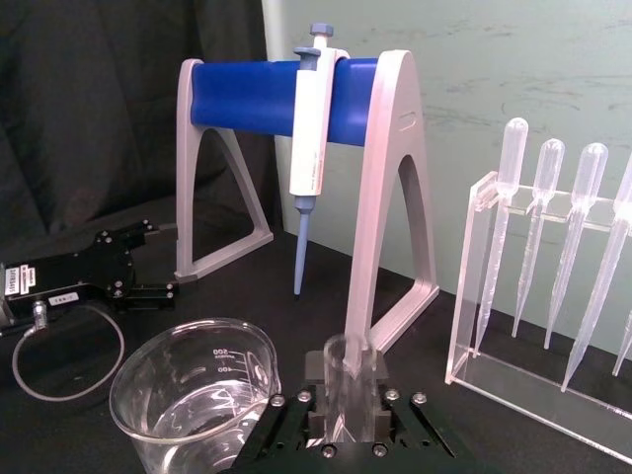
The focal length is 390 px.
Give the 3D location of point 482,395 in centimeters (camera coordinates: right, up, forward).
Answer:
(14.6, -13.8, 33.7)

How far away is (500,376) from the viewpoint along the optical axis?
34.7 centimetres

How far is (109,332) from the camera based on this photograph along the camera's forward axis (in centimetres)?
45.4

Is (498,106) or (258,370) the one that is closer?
(258,370)

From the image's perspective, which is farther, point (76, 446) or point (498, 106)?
point (498, 106)

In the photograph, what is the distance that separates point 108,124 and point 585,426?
0.813m

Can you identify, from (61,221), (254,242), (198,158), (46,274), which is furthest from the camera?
(198,158)

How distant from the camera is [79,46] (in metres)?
0.651

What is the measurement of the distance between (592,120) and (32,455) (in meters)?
0.765

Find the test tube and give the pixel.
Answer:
(346, 383)

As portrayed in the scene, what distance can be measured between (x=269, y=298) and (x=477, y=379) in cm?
26.3

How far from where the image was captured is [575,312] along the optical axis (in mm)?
686

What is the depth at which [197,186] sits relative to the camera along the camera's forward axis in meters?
0.922

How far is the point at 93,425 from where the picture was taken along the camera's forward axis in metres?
0.343

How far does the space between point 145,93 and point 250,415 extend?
0.719m

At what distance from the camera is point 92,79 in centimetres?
68.0

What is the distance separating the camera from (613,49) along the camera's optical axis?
51.2 centimetres

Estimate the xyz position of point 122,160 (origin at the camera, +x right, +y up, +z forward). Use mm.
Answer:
(-379, 152, 761)
